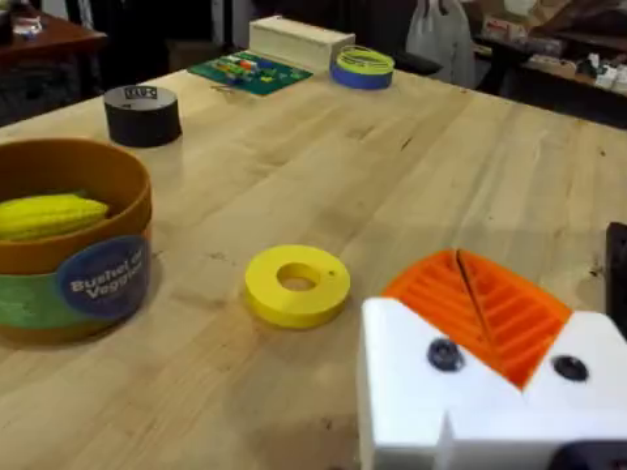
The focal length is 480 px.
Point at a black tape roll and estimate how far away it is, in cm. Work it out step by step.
Position in the image: (141, 116)
Edge pixels: (108, 120), (178, 111)
Span in pixels = sqrt((178 - 108)^2 + (120 - 111)^2) = 71 px
Actual span ≈ 8.1 cm
Distance from the camera = focal length * actual span / span in pixels = 480 * 8.1 / 71 = 54.8 cm
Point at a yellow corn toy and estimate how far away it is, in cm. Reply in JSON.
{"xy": [39, 214], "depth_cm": 33.7}
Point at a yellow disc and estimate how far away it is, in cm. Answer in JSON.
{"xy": [297, 282], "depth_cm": 41.6}
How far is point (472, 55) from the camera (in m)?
1.615
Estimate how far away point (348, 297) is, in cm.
41.3
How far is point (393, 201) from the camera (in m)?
0.554
